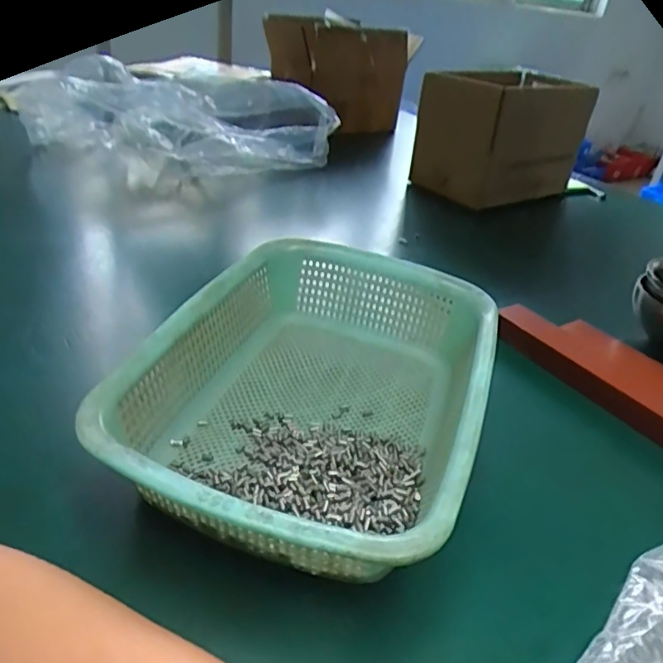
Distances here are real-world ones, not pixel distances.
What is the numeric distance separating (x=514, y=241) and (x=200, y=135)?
0.580m

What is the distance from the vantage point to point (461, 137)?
0.871 m

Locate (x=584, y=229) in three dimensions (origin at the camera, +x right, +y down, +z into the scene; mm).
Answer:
(487, -197, 1046)

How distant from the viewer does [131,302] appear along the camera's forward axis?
1.263 m

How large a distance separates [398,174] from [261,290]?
36.11 inches

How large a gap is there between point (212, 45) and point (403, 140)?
527 millimetres

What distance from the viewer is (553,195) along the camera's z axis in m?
0.978

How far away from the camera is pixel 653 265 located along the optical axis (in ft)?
1.942

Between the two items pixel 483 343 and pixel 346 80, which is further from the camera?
pixel 346 80

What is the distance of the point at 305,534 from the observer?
256 mm

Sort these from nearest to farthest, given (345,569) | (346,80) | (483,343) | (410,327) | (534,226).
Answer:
(345,569), (483,343), (410,327), (534,226), (346,80)

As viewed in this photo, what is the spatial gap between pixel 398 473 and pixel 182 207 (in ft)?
2.408

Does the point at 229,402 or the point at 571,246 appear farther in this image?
the point at 571,246

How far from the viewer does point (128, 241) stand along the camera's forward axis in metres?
1.041

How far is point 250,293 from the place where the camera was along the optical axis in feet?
1.562

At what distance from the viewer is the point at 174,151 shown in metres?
0.901

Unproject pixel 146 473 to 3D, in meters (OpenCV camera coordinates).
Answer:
(-0.092, 0.071, 0.270)

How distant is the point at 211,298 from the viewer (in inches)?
16.67

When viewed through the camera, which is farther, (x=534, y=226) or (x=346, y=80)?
(x=346, y=80)

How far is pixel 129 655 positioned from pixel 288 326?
0.340 metres

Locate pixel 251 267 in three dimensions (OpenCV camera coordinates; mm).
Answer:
(-70, -56, 474)

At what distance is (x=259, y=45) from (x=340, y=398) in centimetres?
143.1

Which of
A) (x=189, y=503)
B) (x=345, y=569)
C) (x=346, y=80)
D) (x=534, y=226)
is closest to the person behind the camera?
(x=189, y=503)
